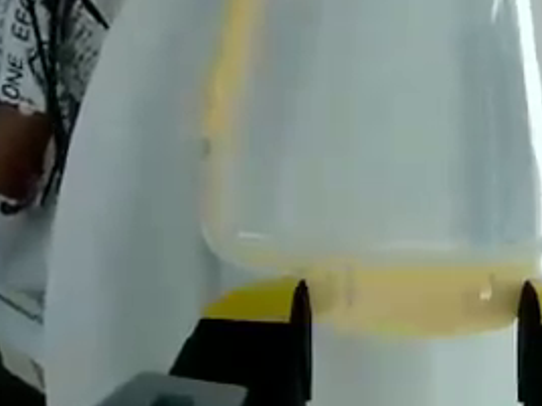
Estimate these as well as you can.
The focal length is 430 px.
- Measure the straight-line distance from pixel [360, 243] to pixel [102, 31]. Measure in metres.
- 0.312 metres
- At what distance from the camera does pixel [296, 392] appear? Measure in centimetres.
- 8.1 centimetres
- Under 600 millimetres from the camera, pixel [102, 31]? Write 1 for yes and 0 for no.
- 1
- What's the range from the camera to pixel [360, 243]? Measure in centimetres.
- 19.4 centimetres
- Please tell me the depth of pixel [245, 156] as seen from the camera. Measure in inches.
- 8.6 inches
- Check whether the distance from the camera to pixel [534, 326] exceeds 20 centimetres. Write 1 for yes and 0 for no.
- 0
